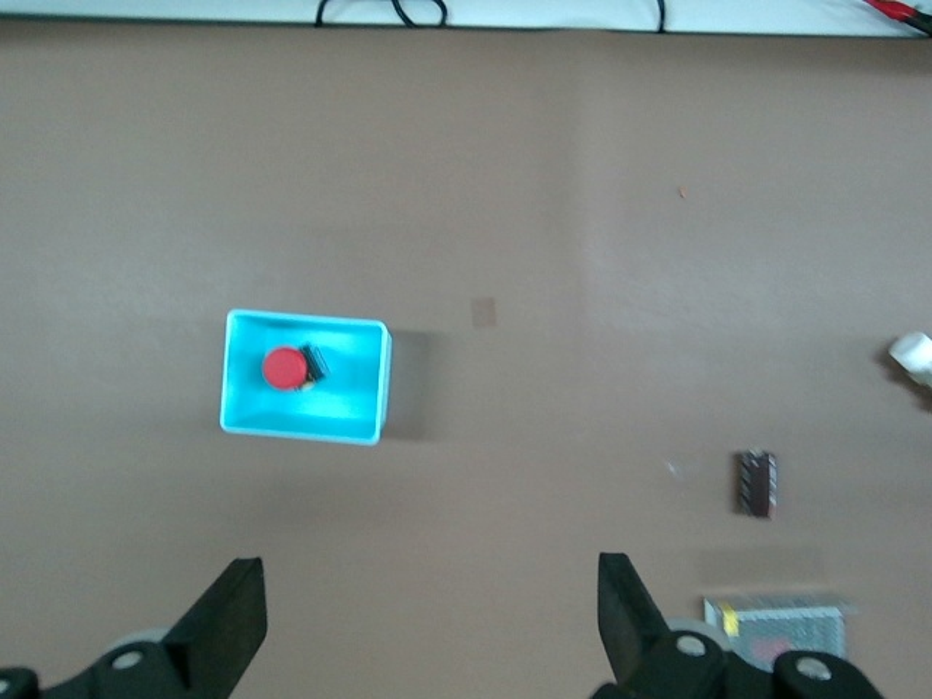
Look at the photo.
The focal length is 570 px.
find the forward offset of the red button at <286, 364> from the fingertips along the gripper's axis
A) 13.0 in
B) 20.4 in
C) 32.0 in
A
